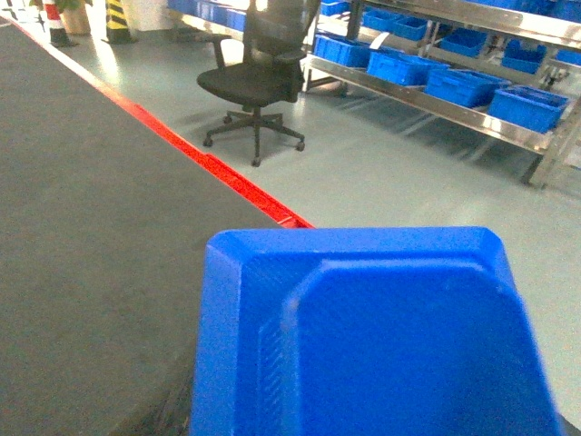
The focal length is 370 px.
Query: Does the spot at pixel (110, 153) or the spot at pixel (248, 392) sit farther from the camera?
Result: the spot at pixel (110, 153)
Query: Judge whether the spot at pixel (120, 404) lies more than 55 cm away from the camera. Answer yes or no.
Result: no
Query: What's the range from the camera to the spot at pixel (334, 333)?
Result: 6.2 cm
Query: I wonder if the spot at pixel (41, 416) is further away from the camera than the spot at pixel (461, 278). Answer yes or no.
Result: yes
